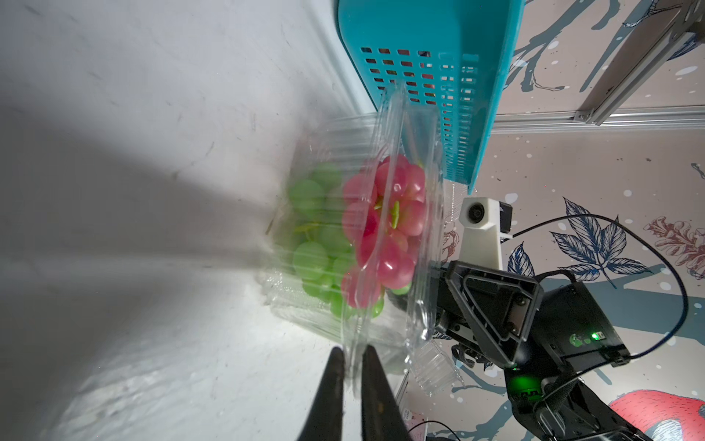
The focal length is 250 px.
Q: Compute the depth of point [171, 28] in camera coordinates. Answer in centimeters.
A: 7.5 cm
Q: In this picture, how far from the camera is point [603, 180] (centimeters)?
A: 64.8 cm
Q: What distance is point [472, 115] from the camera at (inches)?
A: 7.6 in
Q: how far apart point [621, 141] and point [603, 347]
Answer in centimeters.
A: 70.9 cm
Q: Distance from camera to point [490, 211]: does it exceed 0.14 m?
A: Yes
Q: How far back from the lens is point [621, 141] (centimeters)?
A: 65.7 cm
